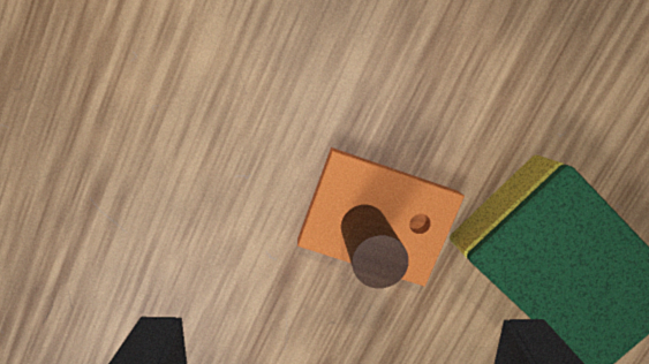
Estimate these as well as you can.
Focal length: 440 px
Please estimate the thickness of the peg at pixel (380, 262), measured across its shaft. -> approx. 2 centimeters
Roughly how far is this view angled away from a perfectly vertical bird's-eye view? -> approx. 15 degrees
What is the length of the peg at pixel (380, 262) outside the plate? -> approx. 4 centimeters
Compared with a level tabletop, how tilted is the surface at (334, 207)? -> approx. 0 degrees
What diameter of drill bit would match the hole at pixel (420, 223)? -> approx. 1 centimeter
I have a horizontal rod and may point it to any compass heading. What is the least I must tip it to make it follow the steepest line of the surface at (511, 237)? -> approx. 0 degrees
